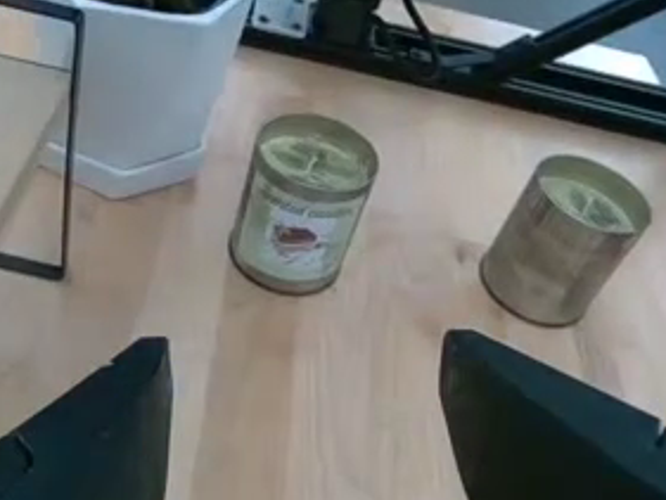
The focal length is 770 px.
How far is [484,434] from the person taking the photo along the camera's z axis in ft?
0.312

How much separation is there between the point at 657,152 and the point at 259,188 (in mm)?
464

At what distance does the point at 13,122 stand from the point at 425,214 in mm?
353

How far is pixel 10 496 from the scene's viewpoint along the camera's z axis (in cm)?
6.0

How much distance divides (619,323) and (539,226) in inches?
4.33

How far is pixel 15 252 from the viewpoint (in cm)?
45.6

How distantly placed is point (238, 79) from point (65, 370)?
346mm

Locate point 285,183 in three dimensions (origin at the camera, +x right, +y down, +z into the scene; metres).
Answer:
(-0.029, -0.039, 0.446)

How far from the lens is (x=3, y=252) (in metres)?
0.454

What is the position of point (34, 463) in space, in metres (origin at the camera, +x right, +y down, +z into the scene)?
(-0.027, 0.019, 0.066)

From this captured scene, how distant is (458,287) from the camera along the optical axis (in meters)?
0.551

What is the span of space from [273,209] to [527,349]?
19.6 centimetres

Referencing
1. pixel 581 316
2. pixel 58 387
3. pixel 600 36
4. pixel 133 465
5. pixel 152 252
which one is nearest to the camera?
pixel 133 465

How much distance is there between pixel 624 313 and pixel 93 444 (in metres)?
0.557

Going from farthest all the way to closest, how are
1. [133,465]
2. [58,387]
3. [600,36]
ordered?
1. [600,36]
2. [58,387]
3. [133,465]

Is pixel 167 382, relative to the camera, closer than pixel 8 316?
Yes

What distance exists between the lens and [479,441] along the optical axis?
9.7cm

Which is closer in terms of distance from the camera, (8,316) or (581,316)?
(8,316)

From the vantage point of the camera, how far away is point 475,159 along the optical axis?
67.7 centimetres

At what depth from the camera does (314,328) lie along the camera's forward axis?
48.5 cm

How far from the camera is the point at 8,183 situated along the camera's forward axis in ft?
0.960

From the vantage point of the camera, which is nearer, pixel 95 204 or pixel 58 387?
pixel 58 387

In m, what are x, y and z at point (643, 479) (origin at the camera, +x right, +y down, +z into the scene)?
(0.026, 0.019, 0.069)
